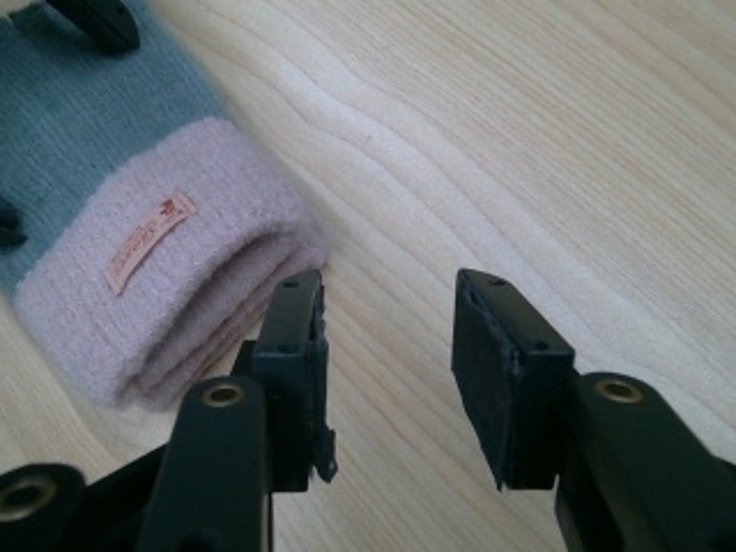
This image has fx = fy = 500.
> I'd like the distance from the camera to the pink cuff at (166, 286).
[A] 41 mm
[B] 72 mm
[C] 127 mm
C
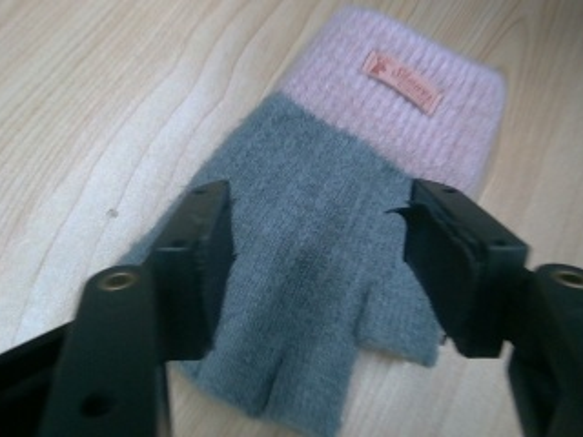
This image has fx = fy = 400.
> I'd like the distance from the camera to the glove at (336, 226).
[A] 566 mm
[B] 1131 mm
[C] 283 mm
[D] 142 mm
D
